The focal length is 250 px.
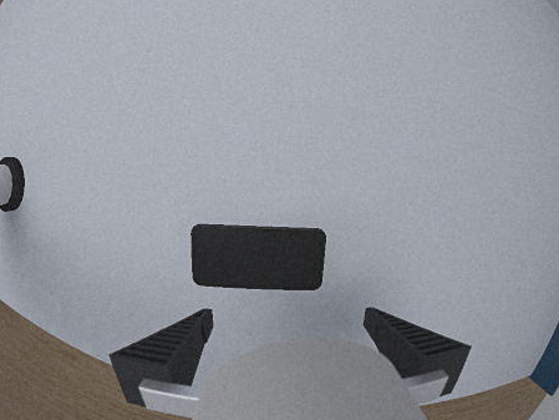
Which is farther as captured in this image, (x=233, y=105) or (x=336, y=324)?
(x=336, y=324)

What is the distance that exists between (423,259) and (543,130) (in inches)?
16.01

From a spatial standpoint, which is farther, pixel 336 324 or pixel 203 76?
pixel 336 324

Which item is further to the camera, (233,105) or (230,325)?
(230,325)

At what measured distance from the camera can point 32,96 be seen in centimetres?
23.8

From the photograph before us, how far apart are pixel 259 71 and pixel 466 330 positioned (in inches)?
19.78

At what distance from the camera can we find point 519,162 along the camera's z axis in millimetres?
291

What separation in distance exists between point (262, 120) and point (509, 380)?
838 mm

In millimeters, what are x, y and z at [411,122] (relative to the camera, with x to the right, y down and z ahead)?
(165, -110, 276)

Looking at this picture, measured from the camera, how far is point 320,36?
0.259 metres

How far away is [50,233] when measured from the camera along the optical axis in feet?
0.865

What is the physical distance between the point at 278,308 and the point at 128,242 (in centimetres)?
20.2

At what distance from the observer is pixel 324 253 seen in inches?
10.95

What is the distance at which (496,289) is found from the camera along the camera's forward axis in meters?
0.312

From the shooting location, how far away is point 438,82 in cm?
27.2

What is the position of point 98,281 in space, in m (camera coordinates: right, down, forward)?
(-0.247, 0.095, 0.275)

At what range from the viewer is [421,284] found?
29.9 centimetres
